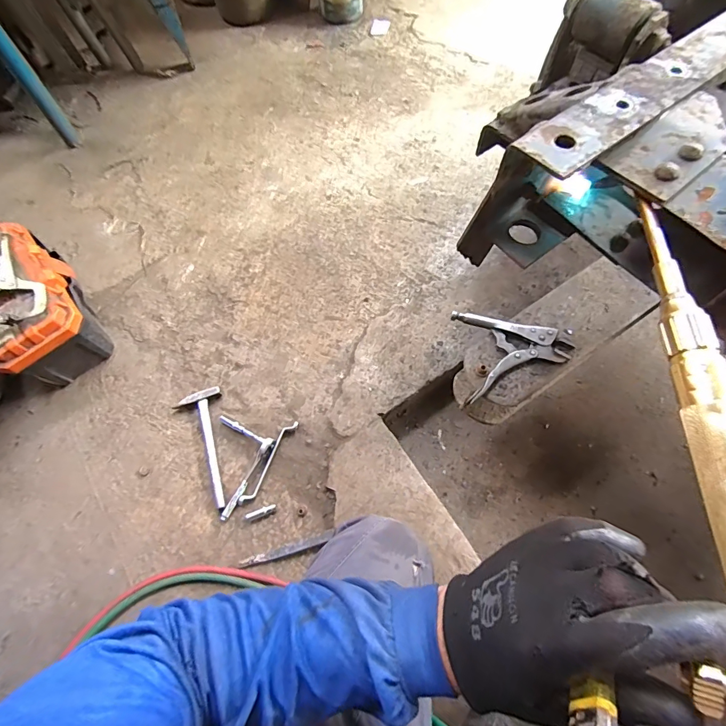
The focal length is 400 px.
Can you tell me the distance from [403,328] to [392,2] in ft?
5.054

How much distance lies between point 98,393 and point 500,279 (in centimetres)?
108.8

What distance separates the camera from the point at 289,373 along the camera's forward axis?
1.013m

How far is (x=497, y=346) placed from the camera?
713mm

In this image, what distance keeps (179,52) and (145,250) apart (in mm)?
907

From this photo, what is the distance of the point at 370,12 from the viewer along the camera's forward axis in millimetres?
1633

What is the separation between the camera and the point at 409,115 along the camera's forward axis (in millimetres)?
1375

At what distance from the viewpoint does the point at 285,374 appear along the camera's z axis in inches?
39.81

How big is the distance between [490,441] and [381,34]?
1.589 m

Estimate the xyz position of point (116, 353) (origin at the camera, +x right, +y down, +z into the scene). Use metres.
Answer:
(-0.661, -0.025, 1.084)

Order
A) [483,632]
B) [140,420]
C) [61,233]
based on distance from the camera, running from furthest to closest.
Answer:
[61,233]
[140,420]
[483,632]

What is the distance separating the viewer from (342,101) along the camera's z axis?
1.423 m

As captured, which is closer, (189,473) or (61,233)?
(189,473)

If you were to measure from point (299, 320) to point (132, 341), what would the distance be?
18.21 inches

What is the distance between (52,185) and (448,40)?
151.6 centimetres

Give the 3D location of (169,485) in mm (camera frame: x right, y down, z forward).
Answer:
(-449, 284, 938)

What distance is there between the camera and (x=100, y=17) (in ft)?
4.922

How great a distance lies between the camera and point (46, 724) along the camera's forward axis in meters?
0.224

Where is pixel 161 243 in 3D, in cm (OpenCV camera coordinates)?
(-60.8, -36.0, 121.8)

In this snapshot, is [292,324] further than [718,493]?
Yes

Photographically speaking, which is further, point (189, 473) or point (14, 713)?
point (189, 473)

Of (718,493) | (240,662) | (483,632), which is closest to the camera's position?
(718,493)

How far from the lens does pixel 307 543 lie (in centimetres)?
85.2
